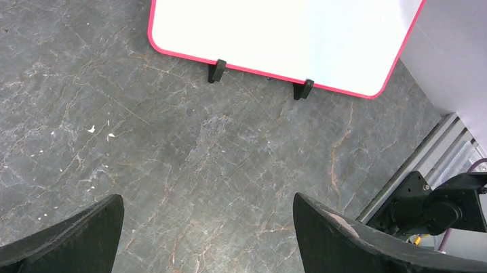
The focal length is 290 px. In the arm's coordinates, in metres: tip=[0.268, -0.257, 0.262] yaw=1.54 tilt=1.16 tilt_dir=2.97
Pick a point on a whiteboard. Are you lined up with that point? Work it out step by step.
Whiteboard: at (331, 42)
Going straight down, the gripper lands at: (148, 225)
Offset right in the picture ≈ 0.260 m
Offset up in the picture ≈ 0.281 m
Picture right, in the arm's axes = (cos(yaw), sin(yaw)) = (cos(1.54), sin(1.54)) = (0.031, 1.000)
Picture up, in the arm's axes = (-sin(yaw), cos(yaw)) = (-1.000, 0.031)
Move = offset right × picture right + offset up × picture up = 0.260 × (0.031, 1.000) + 0.281 × (-1.000, 0.031) = (-0.273, 0.269) m
Target = tip + move = (0.268, -0.257) + (-0.273, 0.269) = (-0.005, 0.012) m
Length of the move = √((-0.273)² + 0.269²) = 0.383 m
Lined up (within 0.02 m)? 0.383 ≥ 0.02, so no
